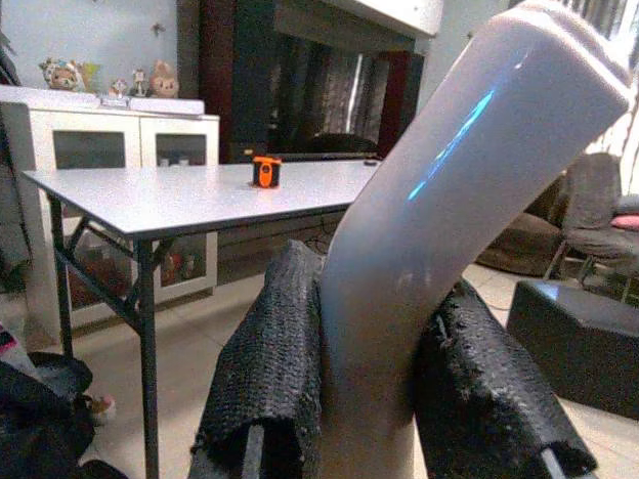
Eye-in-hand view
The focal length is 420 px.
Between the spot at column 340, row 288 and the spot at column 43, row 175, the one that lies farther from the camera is the spot at column 43, row 175.
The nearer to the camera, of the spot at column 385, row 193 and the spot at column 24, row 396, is the spot at column 385, row 193.
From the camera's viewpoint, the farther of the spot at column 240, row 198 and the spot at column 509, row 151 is the spot at column 240, row 198.
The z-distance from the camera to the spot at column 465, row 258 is 3.0 in.
